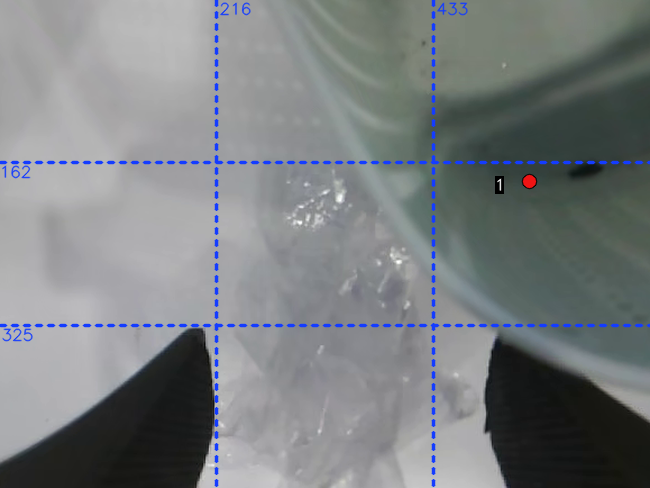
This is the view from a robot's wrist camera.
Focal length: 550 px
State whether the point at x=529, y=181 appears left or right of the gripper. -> Right.
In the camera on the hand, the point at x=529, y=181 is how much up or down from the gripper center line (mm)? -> Up: 25 millimetres.
